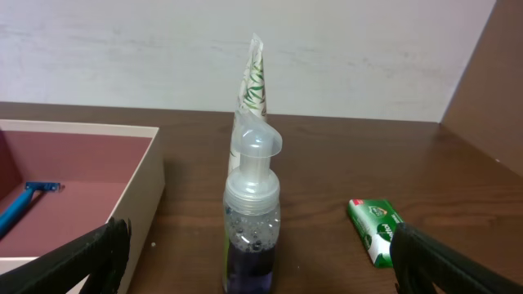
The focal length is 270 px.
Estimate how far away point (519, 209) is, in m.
0.40
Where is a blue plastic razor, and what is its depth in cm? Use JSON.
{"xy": [15, 211], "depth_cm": 29.8}
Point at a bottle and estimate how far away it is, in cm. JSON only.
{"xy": [251, 195], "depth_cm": 18.4}
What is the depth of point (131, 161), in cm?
34.8
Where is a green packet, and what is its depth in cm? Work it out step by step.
Position in the image: (374, 216)
Edge pixels: (361, 238), (401, 218)
Apparent size = √((401 − 361)² + (238 − 218)²) = 45 px
True size ≈ 5.4 cm
Depth = focal length × true size ÷ apparent size = 270 × 5.4 ÷ 45 = 32.4 cm
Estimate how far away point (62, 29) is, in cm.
49.7
